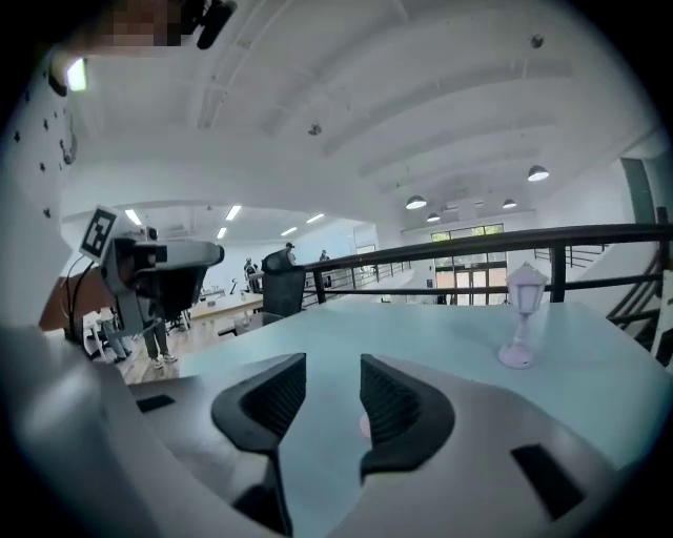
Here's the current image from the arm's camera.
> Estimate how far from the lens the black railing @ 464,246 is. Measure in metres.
About 0.56 m from the camera.
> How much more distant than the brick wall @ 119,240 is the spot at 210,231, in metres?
I can't answer that: there isn't a brick wall in the photo.
